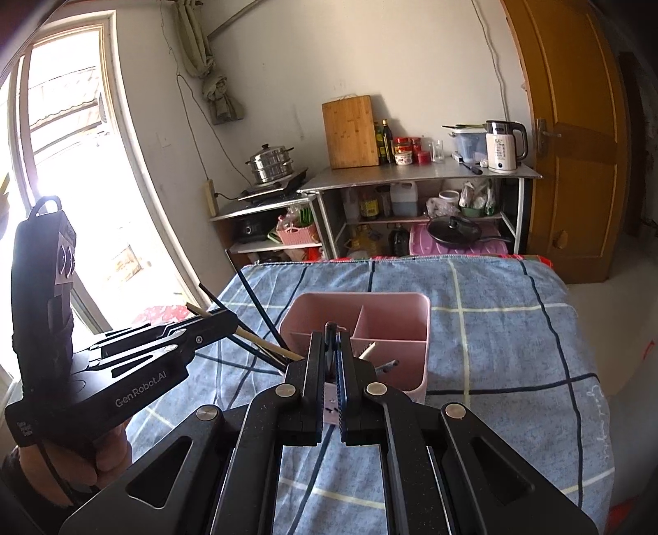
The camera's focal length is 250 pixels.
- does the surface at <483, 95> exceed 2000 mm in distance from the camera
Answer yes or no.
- no
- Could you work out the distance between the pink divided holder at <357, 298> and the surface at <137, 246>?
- 4055 mm
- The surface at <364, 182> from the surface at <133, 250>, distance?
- 3872 mm
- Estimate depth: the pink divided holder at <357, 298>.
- 274 mm
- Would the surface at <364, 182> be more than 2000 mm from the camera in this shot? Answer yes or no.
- no
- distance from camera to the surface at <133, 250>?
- 3179 mm
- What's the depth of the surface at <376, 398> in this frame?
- 74 mm
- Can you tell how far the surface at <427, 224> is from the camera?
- 1273 mm
